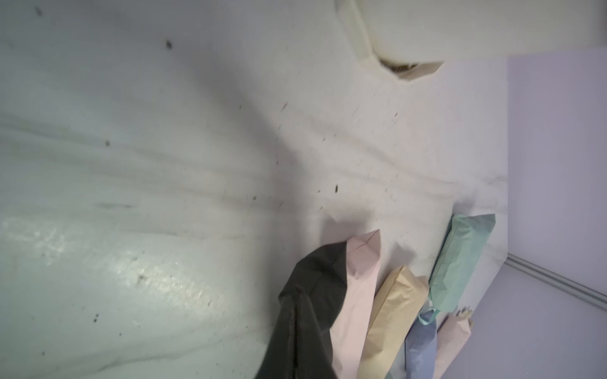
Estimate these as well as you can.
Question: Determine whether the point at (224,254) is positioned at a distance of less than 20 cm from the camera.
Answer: yes

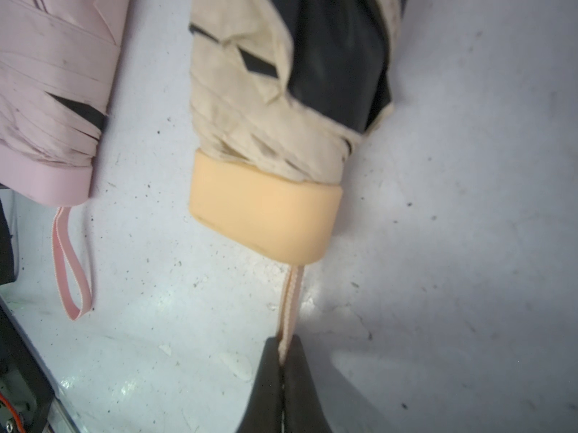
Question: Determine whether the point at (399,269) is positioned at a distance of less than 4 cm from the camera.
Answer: no

